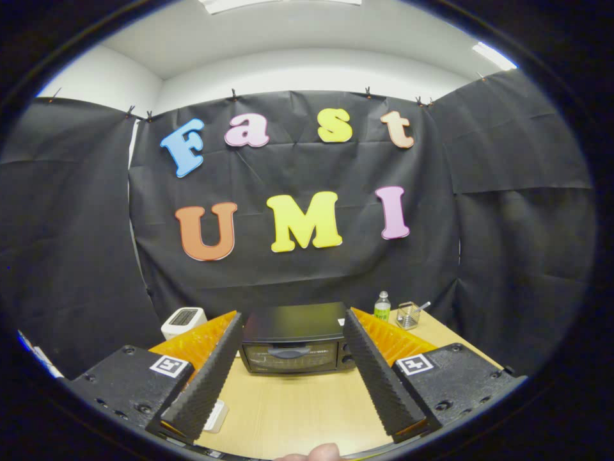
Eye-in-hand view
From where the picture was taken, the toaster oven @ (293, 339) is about 0.466 metres away.
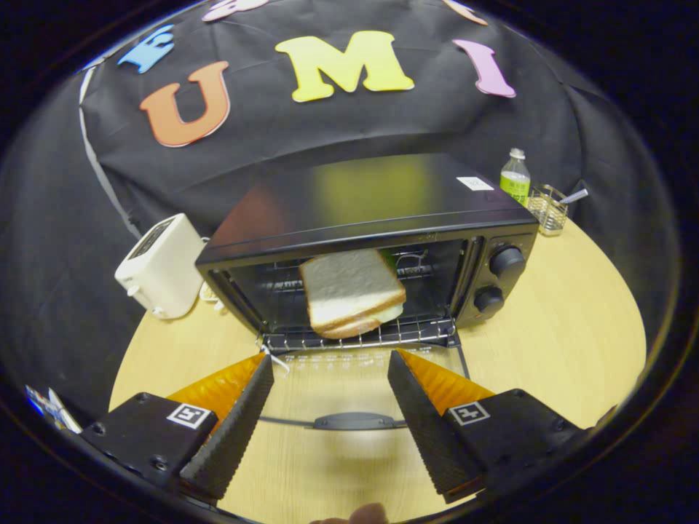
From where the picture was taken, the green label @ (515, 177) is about 0.330 metres away.
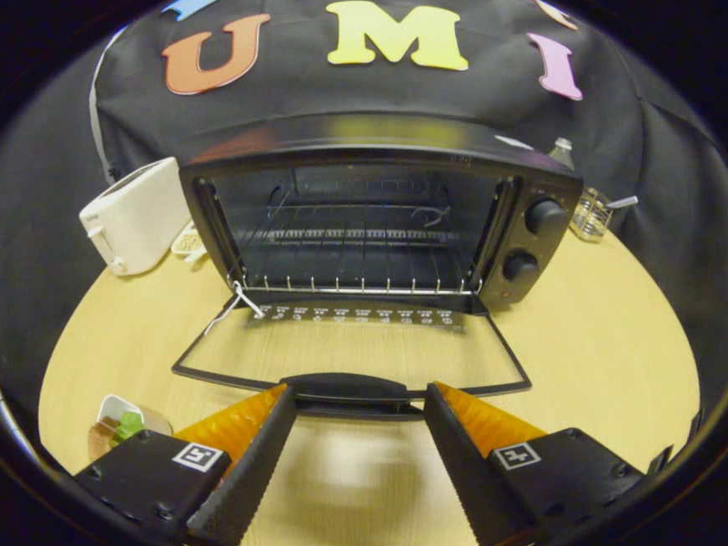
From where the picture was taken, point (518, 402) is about 0.197 metres away.
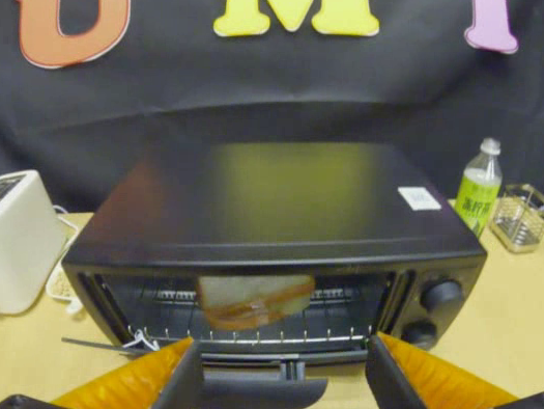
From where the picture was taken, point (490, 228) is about 0.532 metres away.
